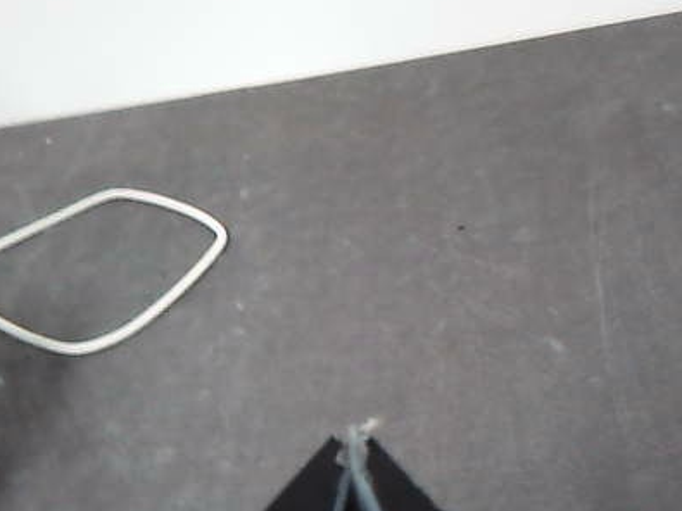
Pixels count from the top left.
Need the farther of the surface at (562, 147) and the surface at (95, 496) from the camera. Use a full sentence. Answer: Between the surface at (95, 496) and the surface at (562, 147), the one that lies farther from the camera is the surface at (562, 147).
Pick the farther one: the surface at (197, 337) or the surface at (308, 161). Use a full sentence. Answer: Between the surface at (197, 337) and the surface at (308, 161), the greater distance from the camera belongs to the surface at (308, 161).
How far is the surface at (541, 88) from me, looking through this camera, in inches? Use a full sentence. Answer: The range from the camera to the surface at (541, 88) is 27.3 in.
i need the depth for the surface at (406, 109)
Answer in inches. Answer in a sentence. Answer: The distance between the camera and the surface at (406, 109) comes out to 27.8 in.
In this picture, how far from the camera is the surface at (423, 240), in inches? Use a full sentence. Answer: As far as I can tell, the surface at (423, 240) is 22.0 in from the camera.
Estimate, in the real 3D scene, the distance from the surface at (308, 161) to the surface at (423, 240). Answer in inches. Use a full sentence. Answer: The surface at (423, 240) lies at a distance from the surface at (308, 161) of about 6.1 in.
